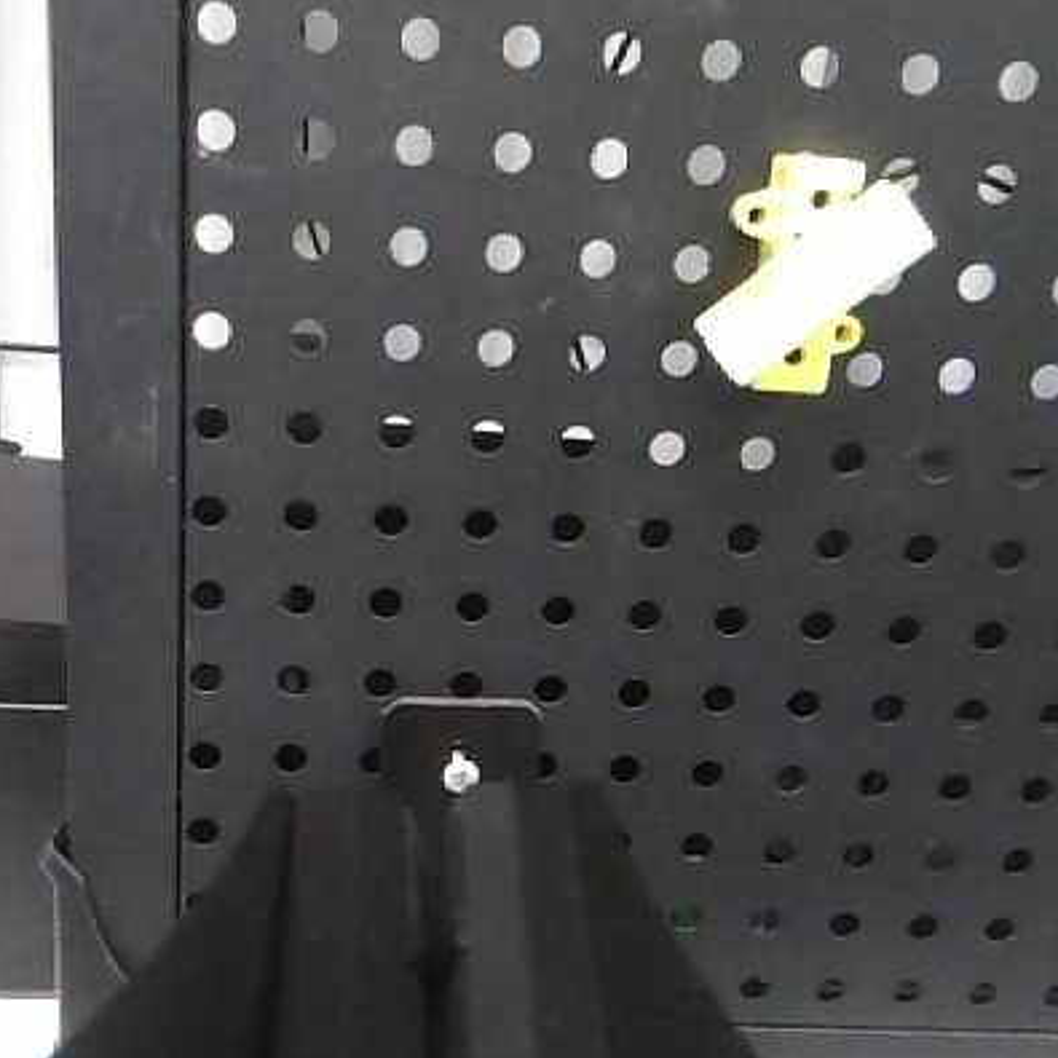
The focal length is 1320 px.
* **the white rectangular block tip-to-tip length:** 1.5 in
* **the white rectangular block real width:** 0.5 in
